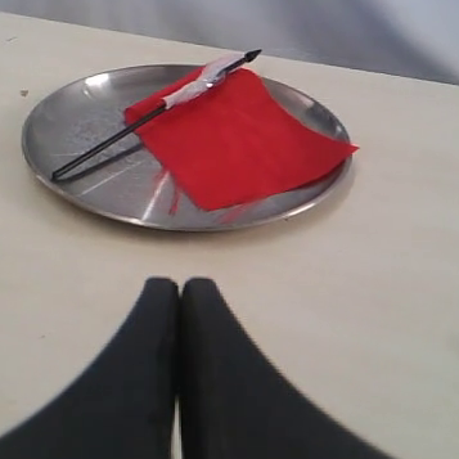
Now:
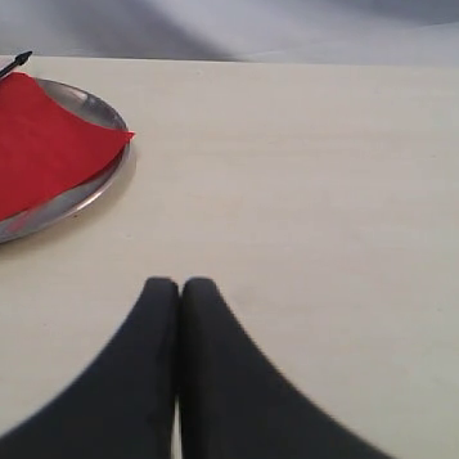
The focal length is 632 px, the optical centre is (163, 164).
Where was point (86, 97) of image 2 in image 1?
[312, 103]
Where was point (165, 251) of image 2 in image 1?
[376, 275]
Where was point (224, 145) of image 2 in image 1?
[454, 177]
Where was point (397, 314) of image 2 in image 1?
out of view
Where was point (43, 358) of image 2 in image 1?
hidden
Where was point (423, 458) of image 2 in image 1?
out of view
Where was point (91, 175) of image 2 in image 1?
[308, 182]
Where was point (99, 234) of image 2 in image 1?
[309, 243]
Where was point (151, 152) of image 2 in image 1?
[371, 169]
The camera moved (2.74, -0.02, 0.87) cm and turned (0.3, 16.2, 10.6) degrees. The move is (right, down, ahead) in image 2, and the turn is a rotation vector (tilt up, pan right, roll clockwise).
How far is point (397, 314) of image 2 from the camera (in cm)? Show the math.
Same point in image 1: out of view, so can't triangulate
Estimated depth ≈ 36.9 cm
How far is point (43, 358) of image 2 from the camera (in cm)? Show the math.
Same point in image 1: hidden, so can't triangulate
Estimated depth ≈ 33.5 cm
